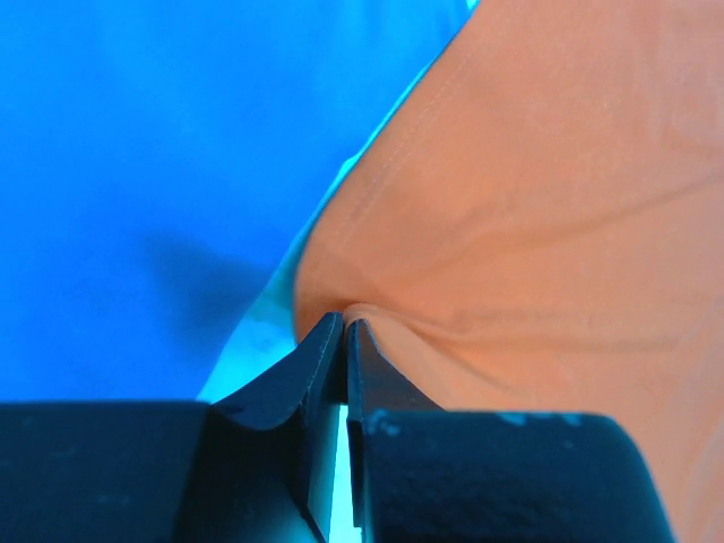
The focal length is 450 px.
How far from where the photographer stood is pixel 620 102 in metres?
0.243

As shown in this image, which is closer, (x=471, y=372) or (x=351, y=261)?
(x=351, y=261)

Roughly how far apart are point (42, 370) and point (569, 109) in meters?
0.256

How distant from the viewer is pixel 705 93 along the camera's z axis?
0.896ft

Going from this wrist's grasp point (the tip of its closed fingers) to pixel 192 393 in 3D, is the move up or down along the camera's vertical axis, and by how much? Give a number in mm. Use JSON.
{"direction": "down", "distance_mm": 28}

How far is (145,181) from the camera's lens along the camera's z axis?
138mm

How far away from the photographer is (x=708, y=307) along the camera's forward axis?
1.099 feet

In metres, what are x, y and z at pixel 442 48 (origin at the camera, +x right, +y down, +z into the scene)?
(0.036, -0.098, 0.189)

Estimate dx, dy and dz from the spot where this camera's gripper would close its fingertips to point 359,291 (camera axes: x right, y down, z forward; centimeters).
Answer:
(0.5, -1.1, 4.2)

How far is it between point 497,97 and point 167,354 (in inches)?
7.14

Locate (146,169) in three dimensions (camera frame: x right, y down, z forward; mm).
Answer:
(-66, -33, 137)

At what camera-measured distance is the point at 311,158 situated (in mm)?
168

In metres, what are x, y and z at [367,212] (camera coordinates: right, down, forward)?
(0.003, -0.027, 0.187)

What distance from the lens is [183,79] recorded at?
0.442 feet

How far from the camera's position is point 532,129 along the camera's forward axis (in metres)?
0.222

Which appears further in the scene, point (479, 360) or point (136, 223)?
point (479, 360)

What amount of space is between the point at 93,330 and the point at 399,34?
0.155 m

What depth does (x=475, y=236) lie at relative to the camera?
22.1 cm

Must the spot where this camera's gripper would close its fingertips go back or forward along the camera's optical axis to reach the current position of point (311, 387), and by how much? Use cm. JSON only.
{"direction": "back", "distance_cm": 6.4}

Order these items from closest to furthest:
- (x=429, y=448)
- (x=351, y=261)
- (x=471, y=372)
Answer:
(x=429, y=448) → (x=351, y=261) → (x=471, y=372)

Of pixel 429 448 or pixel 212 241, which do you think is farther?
pixel 212 241

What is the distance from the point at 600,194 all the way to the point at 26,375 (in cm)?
28.0

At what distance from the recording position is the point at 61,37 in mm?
120

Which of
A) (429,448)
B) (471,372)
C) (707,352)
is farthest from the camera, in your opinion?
(707,352)

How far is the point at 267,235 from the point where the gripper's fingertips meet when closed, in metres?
0.047

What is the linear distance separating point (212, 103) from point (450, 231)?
0.394 feet
